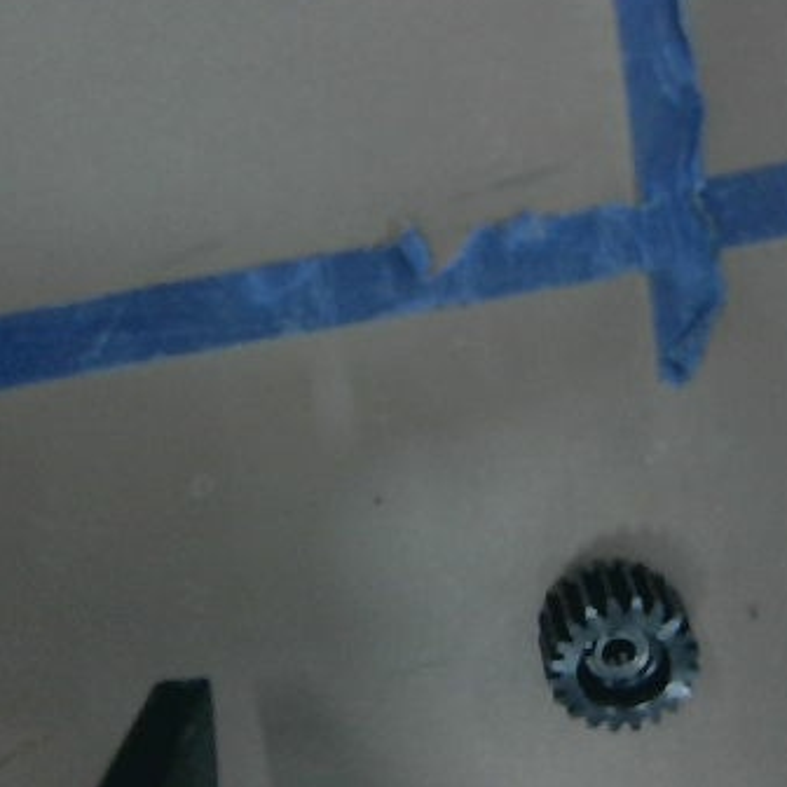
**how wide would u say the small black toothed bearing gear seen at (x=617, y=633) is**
2.1 cm

